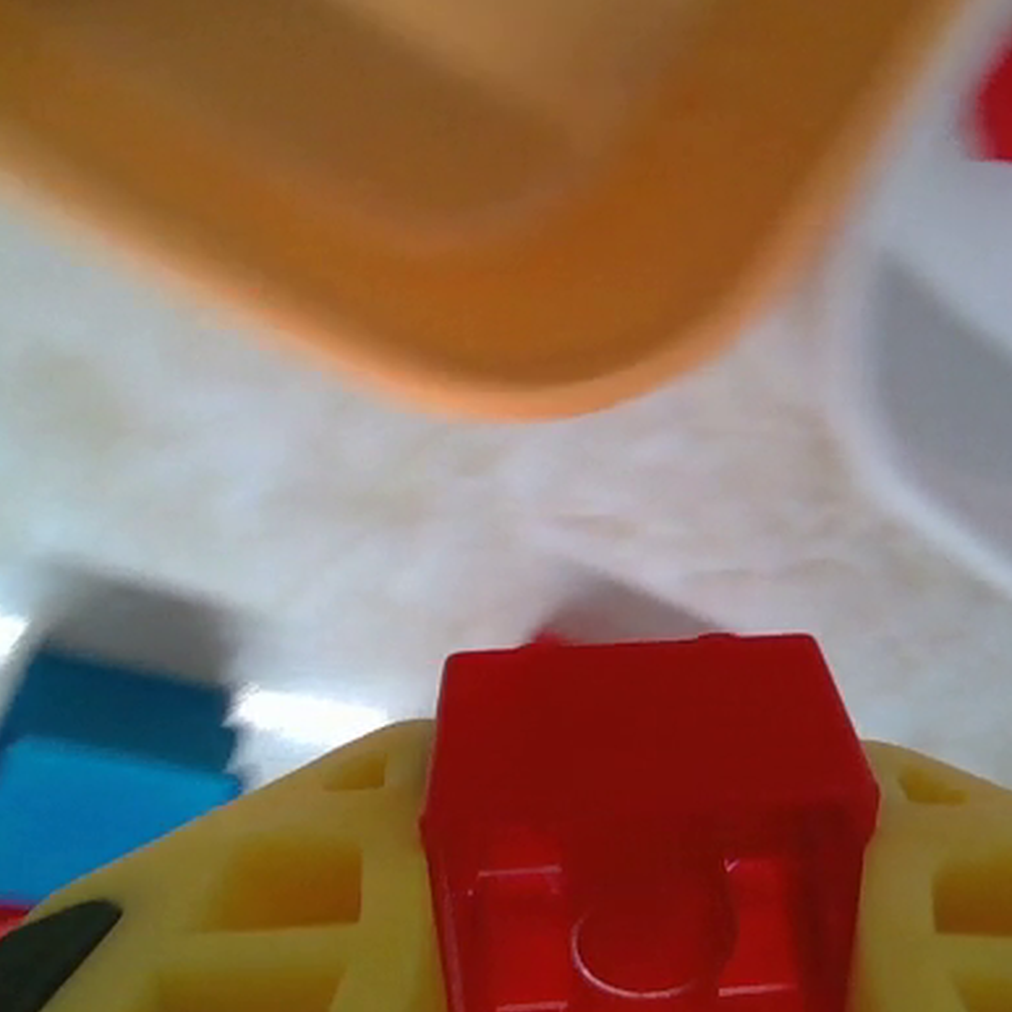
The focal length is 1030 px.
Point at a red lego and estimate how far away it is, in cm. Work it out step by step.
Location: (652, 811)
Edge pixels: (424, 838), (869, 838)
Size in the image = 869 - 424 = 445 px
True size ≈ 3.0 cm
Depth = focal length * true size / size in the image = 1030 * 3.0 / 445 = 6.9 cm
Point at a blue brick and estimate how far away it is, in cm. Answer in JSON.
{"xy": [61, 811], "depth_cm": 17.7}
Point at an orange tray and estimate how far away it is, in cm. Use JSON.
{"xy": [495, 105], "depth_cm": 19.5}
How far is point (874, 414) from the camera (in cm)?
17.8
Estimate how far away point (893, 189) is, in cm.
16.3
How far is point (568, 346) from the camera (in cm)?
16.1
